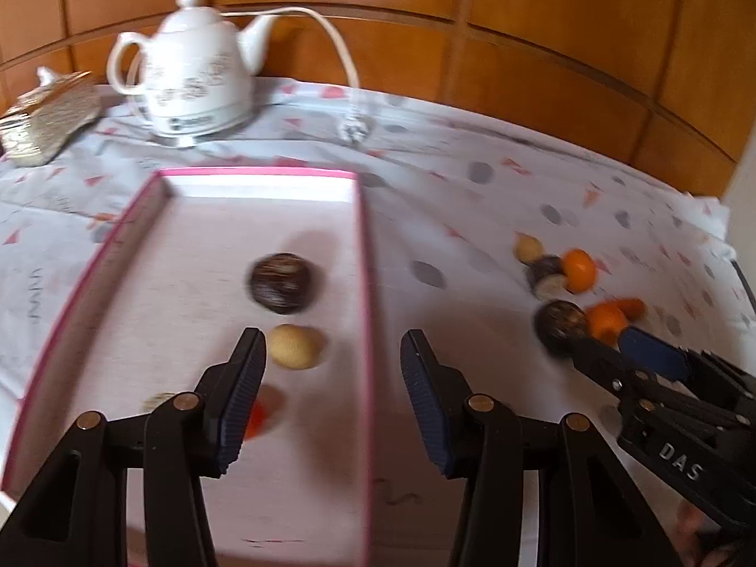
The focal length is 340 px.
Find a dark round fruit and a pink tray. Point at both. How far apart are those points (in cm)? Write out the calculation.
Dark round fruit: at (280, 278), depth: about 20.4 cm
Pink tray: at (160, 308), depth: about 20.6 cm
Gap across the image: about 8.7 cm
Depth gap = 20.6 - 20.4 = 0.2 cm
Straight-line distance = sqrt(gap across the image^2 + depth gap^2) = sqrt(8.7^2 + 0.2^2) = 8.7 cm
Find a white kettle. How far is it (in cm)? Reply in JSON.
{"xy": [200, 65], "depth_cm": 32.8}
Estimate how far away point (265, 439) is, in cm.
15.2
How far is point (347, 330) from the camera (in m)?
0.205
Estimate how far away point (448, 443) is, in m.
0.064
